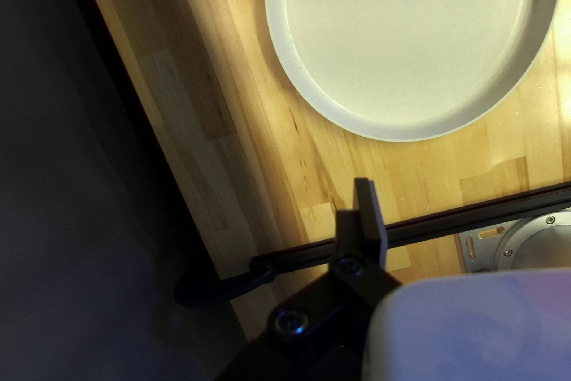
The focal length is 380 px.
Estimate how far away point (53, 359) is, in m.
0.332
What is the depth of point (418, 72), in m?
0.364
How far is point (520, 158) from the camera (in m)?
0.395
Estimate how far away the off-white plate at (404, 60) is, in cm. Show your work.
Physical size ≈ 22.3 cm
Edge pixels: (282, 66), (529, 66)
Size in the image = 529 - 282 = 247 px
Depth = focal length * physical size / size in the image = 380 * 22.3 / 247 = 34.3 cm
